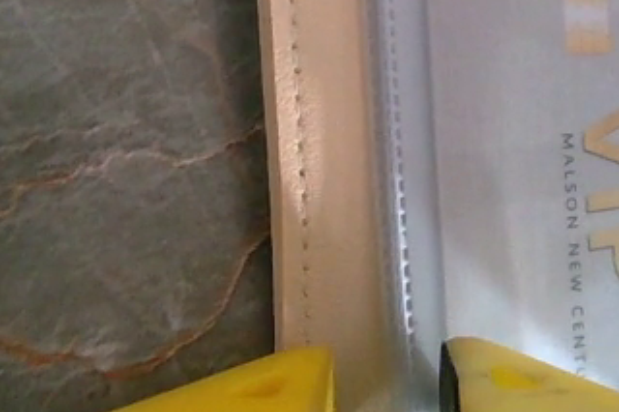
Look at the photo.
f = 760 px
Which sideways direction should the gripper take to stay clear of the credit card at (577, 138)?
Left

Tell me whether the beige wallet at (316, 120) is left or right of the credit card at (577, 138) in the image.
Left

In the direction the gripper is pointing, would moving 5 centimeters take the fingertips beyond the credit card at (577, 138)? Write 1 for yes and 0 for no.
1

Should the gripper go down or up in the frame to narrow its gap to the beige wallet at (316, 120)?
Up

